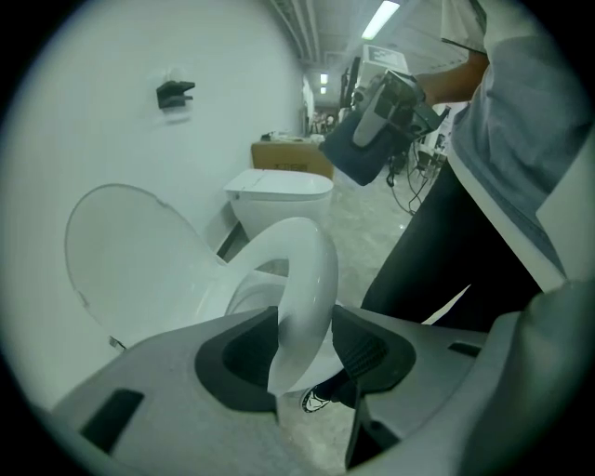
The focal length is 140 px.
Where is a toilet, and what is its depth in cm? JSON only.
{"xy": [263, 197], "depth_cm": 78.4}
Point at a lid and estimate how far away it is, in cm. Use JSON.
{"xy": [300, 186], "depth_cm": 82.9}
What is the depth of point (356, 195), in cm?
175.7
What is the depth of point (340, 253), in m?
1.075
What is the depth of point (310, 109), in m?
3.208
